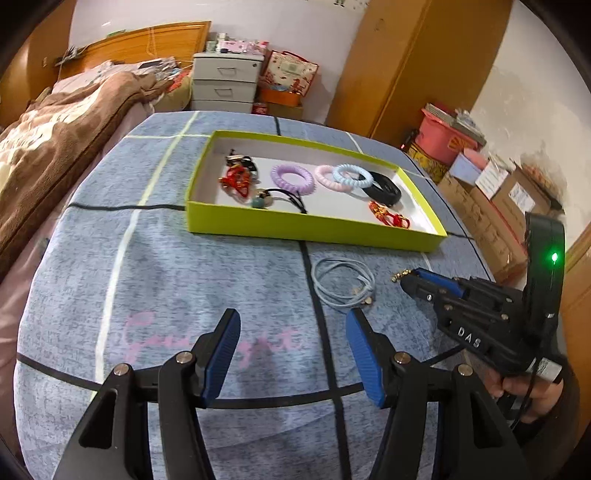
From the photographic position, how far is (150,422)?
0.281 feet

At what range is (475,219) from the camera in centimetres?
56.7

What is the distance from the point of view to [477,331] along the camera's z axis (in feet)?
0.34

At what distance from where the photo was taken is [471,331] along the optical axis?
11.0 cm

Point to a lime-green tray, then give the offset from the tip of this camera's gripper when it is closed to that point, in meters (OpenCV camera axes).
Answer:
(314, 231), offset (0.020, -0.054, 0.064)

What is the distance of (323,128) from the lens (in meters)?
0.41

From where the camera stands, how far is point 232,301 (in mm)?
155

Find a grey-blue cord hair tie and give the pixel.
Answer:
[342, 284]

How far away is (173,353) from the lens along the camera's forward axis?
0.391 ft

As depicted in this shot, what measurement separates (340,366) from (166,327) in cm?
12.0

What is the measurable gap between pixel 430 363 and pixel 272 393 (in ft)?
0.45

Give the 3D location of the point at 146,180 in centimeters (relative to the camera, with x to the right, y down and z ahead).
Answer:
(-16.1, -8.2, 20.4)

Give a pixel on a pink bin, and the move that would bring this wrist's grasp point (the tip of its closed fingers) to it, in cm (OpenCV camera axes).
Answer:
(440, 139), offset (71.8, -59.3, 69.3)

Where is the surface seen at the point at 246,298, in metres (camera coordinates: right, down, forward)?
(-0.032, 0.032, 0.159)

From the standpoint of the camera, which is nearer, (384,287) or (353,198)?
(384,287)

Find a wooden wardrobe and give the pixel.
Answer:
(406, 63)

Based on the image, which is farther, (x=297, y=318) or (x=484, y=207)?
(x=484, y=207)

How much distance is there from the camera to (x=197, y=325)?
137 mm

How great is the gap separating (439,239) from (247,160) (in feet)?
0.81

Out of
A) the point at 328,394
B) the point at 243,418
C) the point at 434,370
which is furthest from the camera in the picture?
the point at 328,394

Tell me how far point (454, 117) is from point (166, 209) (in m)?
1.28

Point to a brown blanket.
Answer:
(55, 140)
